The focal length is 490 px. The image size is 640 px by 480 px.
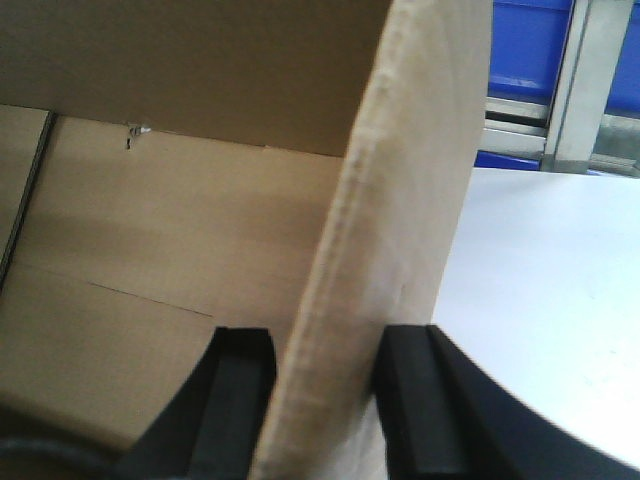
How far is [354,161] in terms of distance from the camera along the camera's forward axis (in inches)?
2.97

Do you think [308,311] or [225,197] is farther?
[225,197]

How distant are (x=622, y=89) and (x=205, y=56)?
711mm

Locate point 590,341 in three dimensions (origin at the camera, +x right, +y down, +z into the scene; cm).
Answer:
(28.5, 12.5, 53.2)

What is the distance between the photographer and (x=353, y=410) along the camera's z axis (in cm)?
9.2

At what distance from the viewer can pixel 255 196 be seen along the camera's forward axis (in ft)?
1.185

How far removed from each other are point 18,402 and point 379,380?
0.376 meters

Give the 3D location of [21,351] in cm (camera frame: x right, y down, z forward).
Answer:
(-22.8, 9.8, 38.5)

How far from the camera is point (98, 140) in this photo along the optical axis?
40.8 cm

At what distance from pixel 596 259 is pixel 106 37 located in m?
0.588

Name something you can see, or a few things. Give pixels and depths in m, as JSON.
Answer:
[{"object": "metal post", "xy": [585, 81], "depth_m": 0.663}, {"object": "table", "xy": [540, 281], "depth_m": 0.597}]

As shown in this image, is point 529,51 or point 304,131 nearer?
point 304,131

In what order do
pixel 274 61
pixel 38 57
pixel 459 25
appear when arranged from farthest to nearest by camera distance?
1. pixel 38 57
2. pixel 274 61
3. pixel 459 25

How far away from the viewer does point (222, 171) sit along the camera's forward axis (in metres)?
0.373

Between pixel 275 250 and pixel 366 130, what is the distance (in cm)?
27.9

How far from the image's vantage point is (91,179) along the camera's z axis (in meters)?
0.403

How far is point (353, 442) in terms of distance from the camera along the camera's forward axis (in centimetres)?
10.0

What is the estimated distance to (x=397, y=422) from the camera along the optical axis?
0.270 ft
